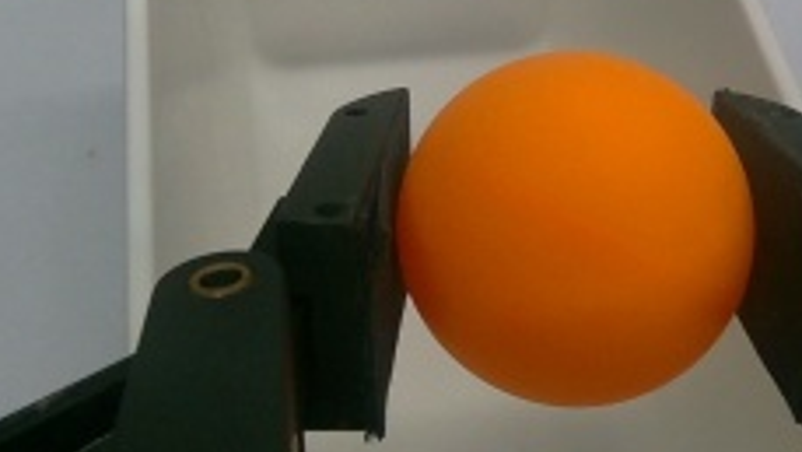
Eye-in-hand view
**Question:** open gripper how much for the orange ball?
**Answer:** 0.041 m

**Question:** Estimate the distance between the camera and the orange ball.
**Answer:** 0.081 m

